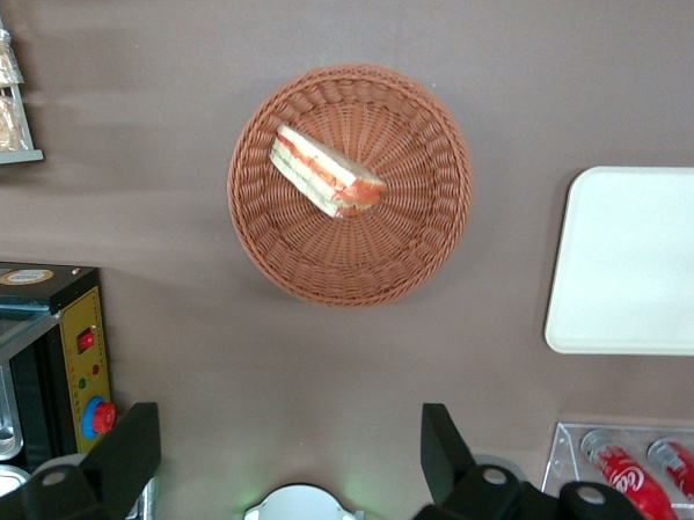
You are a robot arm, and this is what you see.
### Is the gripper to the left of the sandwich located at x=326, y=174 in the image? (yes/no)
yes

